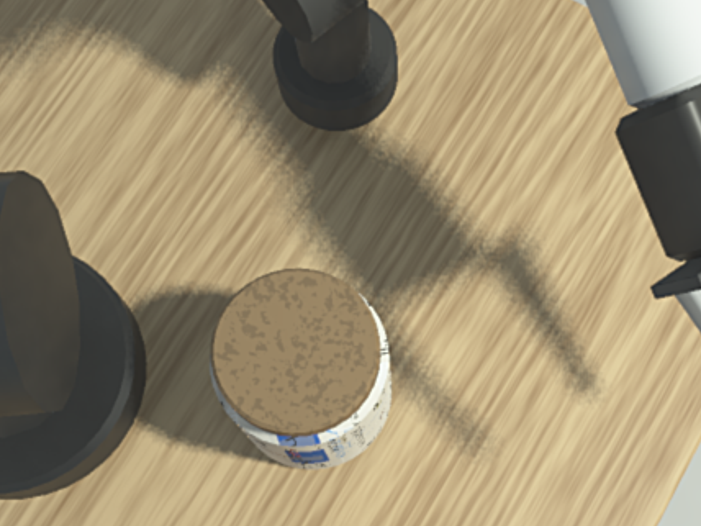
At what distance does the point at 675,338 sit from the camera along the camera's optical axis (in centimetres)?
60.4

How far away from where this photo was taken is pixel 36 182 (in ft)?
1.61

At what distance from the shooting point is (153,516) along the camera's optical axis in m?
0.59

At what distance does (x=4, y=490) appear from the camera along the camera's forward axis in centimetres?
56.5

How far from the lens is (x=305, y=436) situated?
1.662 ft

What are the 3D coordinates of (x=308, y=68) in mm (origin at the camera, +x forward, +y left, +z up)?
(626, 24, 113)

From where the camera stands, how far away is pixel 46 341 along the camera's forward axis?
1.569 ft

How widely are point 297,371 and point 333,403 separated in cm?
2.4

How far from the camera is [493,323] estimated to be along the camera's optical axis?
2.012ft

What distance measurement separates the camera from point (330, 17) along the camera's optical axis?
21.36 inches

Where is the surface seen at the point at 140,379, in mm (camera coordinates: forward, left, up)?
(596, 118, -66)

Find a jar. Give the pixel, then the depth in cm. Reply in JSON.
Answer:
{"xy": [302, 367], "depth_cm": 50.2}

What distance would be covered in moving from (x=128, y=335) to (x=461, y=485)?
20.4 cm
